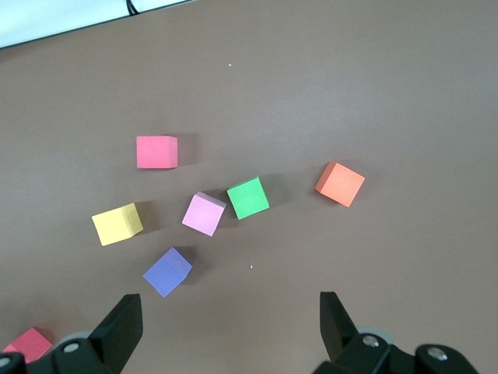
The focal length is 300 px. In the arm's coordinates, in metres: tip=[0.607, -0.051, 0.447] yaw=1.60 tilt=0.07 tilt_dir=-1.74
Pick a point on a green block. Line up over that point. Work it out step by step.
Green block: pixel (247, 196)
Spot straight below the gripper: (257, 198)
Error right in the picture: about -0.017 m
Error up in the picture: about 0.003 m
Picture right, in the arm's axes = (cos(yaw), sin(yaw)) = (cos(1.60), sin(1.60)) = (-0.029, 1.000)
Picture up, in the arm's axes = (-sin(yaw), cos(yaw)) = (-1.000, -0.029)
Move = error right * picture right + error up * picture up = -0.017 * (-0.029, 1.000) + 0.003 * (-1.000, -0.029) = (-0.003, -0.017) m
New position = tip + move = (0.607, -0.051) + (-0.003, -0.017) = (0.604, -0.068) m
Length of the move = sqrt((-0.003)^2 + (-0.017)^2) = 0.017 m
Lined up before moving (within 0.02 m)? 0.017 < 0.02, so yes
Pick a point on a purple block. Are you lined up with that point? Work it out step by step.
Purple block: pixel (172, 269)
Spot straight below the gripper: (257, 198)
Error right in the picture: about -0.165 m
Error up in the picture: about -0.136 m
Picture right, in the arm's axes = (cos(yaw), sin(yaw)) = (cos(1.60), sin(1.60)) = (-0.029, 1.000)
Picture up, in the arm's axes = (-sin(yaw), cos(yaw)) = (-1.000, -0.029)
Move = error right * picture right + error up * picture up = -0.165 * (-0.029, 1.000) + (-0.136) * (-1.000, -0.029) = (0.141, -0.161) m
New position = tip + move = (0.607, -0.051) + (0.141, -0.161) = (0.748, -0.212) m
Length of the move = sqrt(0.141^2 + (-0.161)^2) = 0.214 m
Lined up (within 0.02 m)? 0.214 >= 0.02, so no
